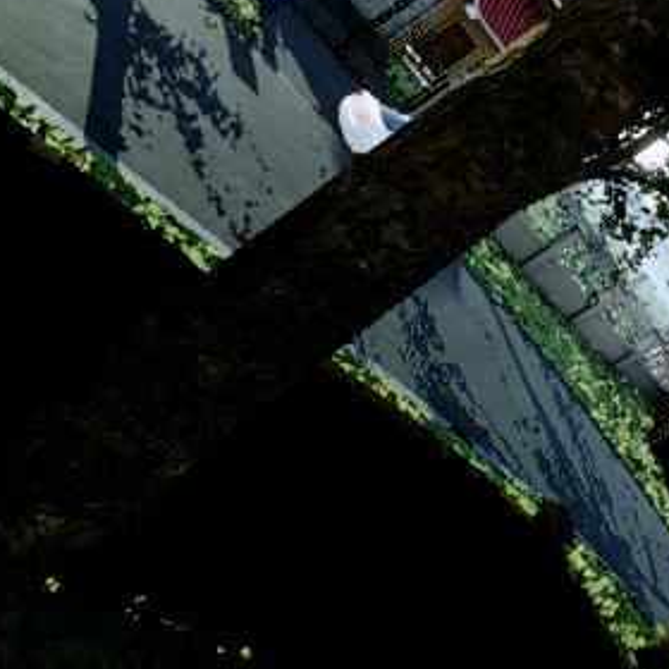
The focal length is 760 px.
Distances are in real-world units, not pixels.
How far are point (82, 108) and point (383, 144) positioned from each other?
7539 mm

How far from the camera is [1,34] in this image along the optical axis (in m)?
8.64

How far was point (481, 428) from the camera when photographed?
1433cm

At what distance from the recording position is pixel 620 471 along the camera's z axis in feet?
71.5

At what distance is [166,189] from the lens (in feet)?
32.0

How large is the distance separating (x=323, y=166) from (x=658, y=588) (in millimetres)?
12782

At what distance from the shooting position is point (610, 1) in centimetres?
210

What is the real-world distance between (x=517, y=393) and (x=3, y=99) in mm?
12414

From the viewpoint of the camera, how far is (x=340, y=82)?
1875 cm

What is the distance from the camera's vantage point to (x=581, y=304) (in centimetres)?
2741

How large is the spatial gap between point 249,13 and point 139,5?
4521 mm

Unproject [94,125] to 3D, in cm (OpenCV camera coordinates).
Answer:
(-265, -246, 921)

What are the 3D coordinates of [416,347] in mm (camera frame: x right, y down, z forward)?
(1529, 160, 13788)

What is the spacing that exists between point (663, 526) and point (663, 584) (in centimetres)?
400

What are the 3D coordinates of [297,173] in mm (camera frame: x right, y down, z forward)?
(-585, -2865, 13464)

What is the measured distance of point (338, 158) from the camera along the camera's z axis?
15.8 meters

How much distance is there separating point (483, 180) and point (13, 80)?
295 inches

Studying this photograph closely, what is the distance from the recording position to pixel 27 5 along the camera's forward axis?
932cm

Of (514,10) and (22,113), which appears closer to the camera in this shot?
(22,113)
